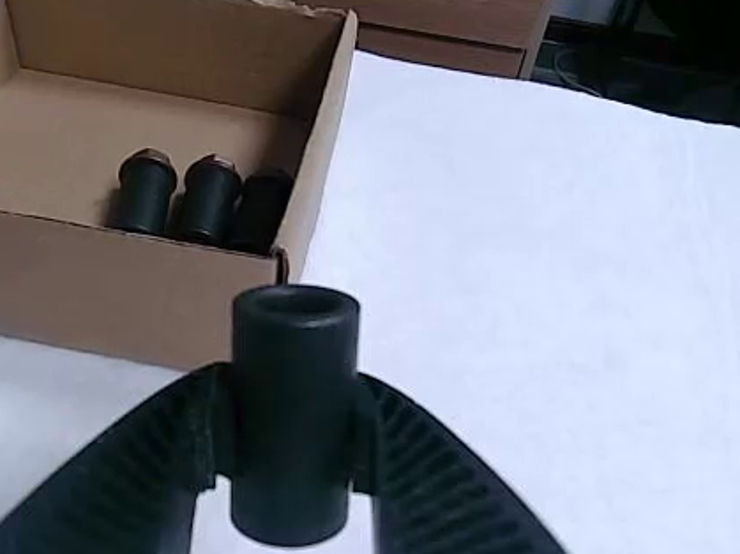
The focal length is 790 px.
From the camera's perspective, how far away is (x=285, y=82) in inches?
13.62

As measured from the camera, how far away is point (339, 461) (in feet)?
0.417

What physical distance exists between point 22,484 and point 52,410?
0.083 ft

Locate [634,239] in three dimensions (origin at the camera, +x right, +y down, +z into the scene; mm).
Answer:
(108, -16, 335)

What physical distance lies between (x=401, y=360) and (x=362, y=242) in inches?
2.40

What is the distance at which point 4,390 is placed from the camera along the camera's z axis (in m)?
0.232

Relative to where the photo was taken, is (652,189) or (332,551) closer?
(332,551)

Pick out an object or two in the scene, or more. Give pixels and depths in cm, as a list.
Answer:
- black sleeve [294,353]: 11.8 cm

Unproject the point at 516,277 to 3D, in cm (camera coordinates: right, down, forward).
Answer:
(5.6, 0.0, 30.7)

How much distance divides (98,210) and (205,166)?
0.147ft

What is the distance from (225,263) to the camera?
0.711ft

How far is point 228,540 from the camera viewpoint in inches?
8.20

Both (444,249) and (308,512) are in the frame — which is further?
(444,249)

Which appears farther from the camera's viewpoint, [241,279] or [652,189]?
[652,189]

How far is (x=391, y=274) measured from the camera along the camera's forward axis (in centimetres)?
29.7

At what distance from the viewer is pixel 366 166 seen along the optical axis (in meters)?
0.345

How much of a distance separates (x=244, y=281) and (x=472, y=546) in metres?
0.138

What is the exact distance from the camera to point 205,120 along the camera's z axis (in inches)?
13.68
